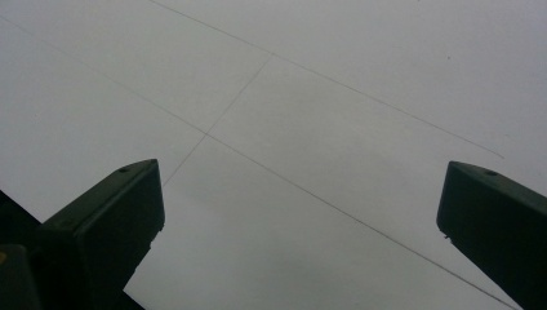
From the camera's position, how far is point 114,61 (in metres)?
0.24

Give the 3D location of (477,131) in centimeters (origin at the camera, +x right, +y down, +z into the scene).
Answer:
(15.1, -1.7, 20.4)

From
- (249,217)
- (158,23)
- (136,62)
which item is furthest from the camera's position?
(158,23)

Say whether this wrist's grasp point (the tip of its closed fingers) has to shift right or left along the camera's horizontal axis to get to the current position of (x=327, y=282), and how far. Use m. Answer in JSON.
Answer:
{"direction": "right", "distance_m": 0.023}

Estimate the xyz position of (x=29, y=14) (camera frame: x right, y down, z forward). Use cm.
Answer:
(-23.7, -13.5, 27.1)

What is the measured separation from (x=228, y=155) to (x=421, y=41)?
0.636 ft

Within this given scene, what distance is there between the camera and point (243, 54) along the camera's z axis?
0.24 m

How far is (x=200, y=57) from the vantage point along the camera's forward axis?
0.24 metres

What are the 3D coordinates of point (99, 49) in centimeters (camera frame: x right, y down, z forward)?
(-15.5, -9.4, 24.9)

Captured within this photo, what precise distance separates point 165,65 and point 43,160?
0.382ft

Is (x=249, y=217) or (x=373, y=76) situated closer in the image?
(x=249, y=217)

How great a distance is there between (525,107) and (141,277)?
29.6 centimetres

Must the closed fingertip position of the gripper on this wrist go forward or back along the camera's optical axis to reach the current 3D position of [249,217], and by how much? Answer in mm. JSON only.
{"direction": "forward", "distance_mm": 69}

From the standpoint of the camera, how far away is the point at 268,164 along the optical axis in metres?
0.20

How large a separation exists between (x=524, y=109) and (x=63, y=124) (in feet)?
1.16

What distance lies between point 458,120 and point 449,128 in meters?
0.01

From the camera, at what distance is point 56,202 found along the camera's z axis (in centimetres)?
18.9

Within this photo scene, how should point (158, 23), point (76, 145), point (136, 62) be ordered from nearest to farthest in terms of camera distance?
point (76, 145) → point (136, 62) → point (158, 23)

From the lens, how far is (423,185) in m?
0.19

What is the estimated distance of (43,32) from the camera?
259mm

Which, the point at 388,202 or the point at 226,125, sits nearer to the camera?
the point at 388,202

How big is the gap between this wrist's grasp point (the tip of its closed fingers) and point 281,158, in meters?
0.09

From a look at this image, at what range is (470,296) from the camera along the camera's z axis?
159mm

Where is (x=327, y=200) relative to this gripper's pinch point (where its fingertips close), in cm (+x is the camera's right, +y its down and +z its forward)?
(2.7, 2.4, 7.2)

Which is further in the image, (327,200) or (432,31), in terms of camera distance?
(432,31)

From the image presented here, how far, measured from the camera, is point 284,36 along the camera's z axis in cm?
25.0

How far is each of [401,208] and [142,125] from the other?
19.4 cm
